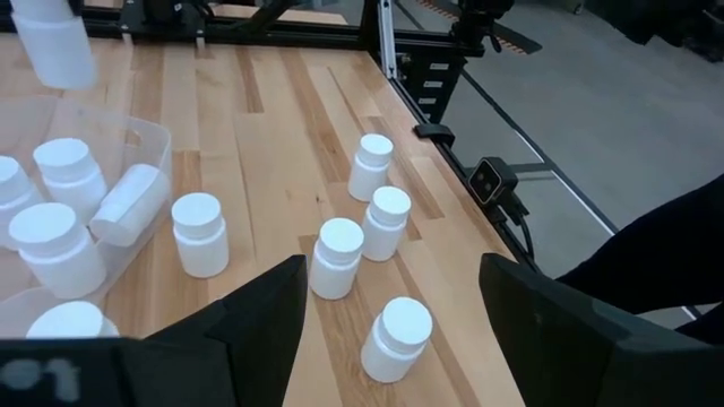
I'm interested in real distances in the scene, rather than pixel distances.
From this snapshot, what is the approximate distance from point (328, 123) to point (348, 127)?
3.0 centimetres

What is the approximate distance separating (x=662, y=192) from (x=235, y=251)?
107.59 inches

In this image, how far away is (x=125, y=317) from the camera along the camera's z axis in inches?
11.20

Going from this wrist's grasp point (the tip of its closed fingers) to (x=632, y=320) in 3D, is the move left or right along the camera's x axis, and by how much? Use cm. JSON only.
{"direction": "right", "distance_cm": 3.8}

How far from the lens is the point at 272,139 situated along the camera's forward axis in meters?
0.48

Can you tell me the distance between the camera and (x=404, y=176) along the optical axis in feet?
1.56

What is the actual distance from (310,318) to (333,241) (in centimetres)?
7.6

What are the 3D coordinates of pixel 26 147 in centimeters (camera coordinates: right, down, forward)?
(-35.8, -6.3, 38.4)

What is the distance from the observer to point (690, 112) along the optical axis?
3287mm

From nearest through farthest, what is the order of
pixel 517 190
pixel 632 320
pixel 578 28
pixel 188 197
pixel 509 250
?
pixel 632 320, pixel 188 197, pixel 509 250, pixel 517 190, pixel 578 28

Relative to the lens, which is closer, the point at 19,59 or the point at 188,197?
the point at 188,197

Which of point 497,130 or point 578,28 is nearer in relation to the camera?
point 497,130

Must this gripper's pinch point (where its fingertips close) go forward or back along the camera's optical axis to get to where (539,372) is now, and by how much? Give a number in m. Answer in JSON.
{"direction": "back", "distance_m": 0.032}

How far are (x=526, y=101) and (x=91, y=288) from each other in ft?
9.91

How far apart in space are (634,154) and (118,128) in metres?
3.04

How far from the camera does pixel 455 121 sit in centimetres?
238.4

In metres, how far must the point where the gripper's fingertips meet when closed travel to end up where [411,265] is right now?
0.27

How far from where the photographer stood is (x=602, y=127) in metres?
2.73

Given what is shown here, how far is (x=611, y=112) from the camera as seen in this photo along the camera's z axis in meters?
2.94

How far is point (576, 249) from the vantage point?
1.74 m

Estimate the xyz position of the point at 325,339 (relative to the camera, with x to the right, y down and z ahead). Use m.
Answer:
(-0.033, 0.110, 0.304)

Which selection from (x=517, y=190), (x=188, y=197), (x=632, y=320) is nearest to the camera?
(x=632, y=320)

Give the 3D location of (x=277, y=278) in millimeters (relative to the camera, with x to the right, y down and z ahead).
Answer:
(-20, 17, 86)

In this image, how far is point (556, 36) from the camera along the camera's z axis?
413.5cm

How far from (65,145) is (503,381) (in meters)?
0.41

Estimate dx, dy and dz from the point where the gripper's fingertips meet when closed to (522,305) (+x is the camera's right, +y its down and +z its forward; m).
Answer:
(0.026, 0.003, -0.027)

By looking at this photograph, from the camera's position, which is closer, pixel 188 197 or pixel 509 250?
pixel 188 197
